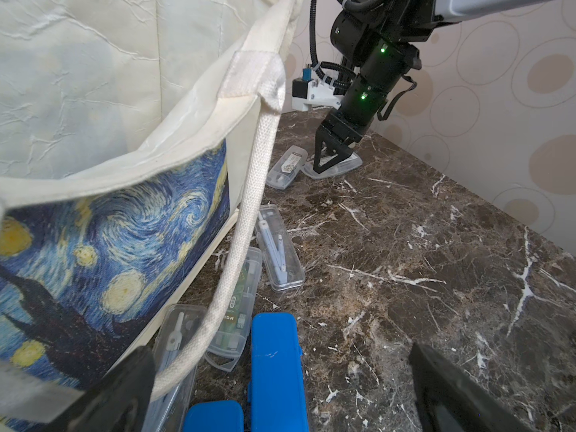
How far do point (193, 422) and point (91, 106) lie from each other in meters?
0.284

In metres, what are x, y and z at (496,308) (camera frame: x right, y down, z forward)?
(0.286, 0.119, 0.358)

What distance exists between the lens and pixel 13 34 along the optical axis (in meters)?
0.170

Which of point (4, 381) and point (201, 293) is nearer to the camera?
point (4, 381)

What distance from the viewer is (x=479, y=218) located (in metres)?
0.491

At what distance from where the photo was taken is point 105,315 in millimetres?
168

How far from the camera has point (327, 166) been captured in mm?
448

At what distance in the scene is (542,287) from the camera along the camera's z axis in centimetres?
39.8

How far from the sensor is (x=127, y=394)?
78mm

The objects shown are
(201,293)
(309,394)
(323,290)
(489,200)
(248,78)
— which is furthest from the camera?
(489,200)

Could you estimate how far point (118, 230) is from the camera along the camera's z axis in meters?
0.163

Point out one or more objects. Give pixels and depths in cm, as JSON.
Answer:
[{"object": "bag handle", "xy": [246, 232], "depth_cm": 19.8}]

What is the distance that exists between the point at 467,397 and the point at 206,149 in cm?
12.7

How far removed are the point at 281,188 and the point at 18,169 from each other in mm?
334

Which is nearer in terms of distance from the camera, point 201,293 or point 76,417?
point 76,417

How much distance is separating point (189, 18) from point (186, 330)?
0.965 feet

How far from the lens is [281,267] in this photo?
1.102ft

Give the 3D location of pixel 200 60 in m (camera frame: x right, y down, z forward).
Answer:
(-0.095, -0.157, 0.273)
